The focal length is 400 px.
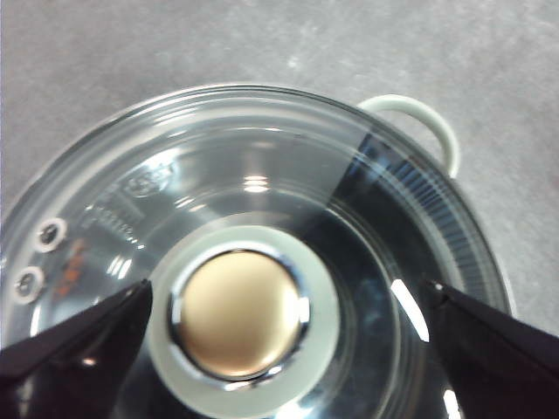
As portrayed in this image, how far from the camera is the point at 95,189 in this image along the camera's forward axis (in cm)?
19.6

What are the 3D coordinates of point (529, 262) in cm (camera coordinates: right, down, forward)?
(20.4, 4.4, 33.3)

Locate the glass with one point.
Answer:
[263,167]

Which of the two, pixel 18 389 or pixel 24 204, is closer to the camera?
pixel 18 389

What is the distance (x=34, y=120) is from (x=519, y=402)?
40.5cm

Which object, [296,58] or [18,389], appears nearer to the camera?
[18,389]

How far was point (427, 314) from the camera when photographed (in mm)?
127

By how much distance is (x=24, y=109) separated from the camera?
36.0 cm

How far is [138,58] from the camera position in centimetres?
37.6

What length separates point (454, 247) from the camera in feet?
0.660

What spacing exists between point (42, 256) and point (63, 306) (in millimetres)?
26

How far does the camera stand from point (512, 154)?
36.2cm

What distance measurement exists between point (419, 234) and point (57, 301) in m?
0.184

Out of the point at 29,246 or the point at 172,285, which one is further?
the point at 29,246

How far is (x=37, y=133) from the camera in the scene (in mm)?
353

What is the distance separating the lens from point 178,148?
211 mm

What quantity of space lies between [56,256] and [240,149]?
0.106 m

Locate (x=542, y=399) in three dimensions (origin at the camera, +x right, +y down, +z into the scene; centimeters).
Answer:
(5.2, 3.8, 8.0)
